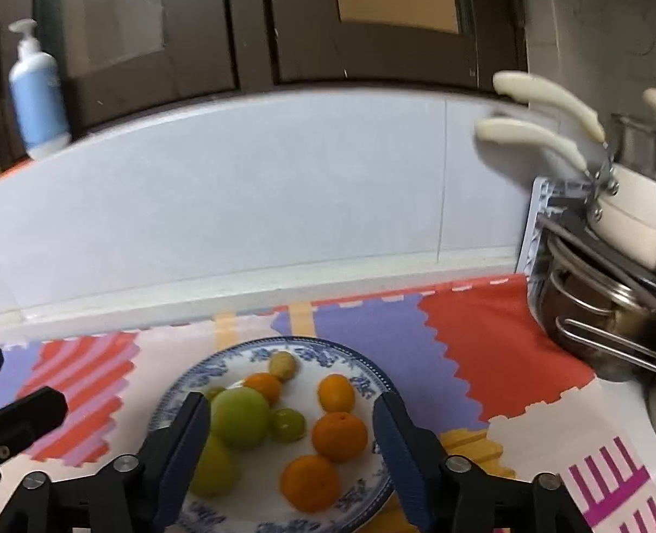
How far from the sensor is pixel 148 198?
305mm

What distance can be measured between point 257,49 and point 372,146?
0.170 meters

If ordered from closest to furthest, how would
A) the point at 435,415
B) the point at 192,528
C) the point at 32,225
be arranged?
the point at 192,528, the point at 435,415, the point at 32,225

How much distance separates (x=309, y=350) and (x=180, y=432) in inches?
9.50

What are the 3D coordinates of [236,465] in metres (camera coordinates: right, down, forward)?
(-0.066, 0.147, 0.210)

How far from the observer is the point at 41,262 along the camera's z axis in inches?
11.96

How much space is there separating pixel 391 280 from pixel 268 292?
0.462ft

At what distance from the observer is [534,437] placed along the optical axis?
8.72 inches

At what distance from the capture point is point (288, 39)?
31.1 cm

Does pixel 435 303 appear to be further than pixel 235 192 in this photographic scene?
Yes

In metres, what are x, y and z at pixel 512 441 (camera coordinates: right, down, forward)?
(0.160, 0.139, 0.222)

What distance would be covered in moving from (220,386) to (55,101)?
1.189 feet

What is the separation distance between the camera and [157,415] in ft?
0.797

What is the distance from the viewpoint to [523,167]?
0.358 meters

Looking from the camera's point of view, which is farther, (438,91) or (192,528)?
(438,91)

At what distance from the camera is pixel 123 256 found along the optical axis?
328 mm

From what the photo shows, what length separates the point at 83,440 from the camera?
0.221 meters

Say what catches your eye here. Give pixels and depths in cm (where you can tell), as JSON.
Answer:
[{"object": "yellow-green apple", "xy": [212, 464], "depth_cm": 18.1}, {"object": "soap bottle", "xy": [37, 97]}, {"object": "blue-and-white plate", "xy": [363, 369], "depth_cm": 29.3}, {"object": "big green apple", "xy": [241, 418], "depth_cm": 21.4}]
